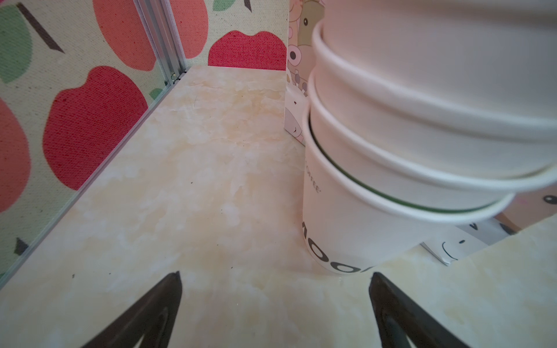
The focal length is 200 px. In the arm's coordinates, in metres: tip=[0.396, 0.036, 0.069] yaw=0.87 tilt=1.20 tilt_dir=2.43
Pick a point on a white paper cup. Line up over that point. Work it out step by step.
White paper cup: at (473, 52)
Spot straight below the gripper: (273, 305)
Error right in the image ≈ 0.039 m
Error up in the image ≈ 0.016 m
Image right, in the arm's axes = (cos(yaw), sin(yaw)) = (cos(0.87), sin(0.87)) = (0.645, 0.764)
Image up, in the arm's axes = (-sin(yaw), cos(yaw)) = (-0.764, 0.645)
Move = error right × image right + error up × image up = 0.039 × (0.645, 0.764) + 0.016 × (-0.764, 0.645) = (0.013, 0.040) m
New position = tip + move = (0.396, 0.036) + (0.013, 0.040) = (0.409, 0.076) m
Distance to move = √(0.013² + 0.040²) = 0.042 m
Lined up already (within 0.02 m)? 0.042 ≥ 0.02, so no
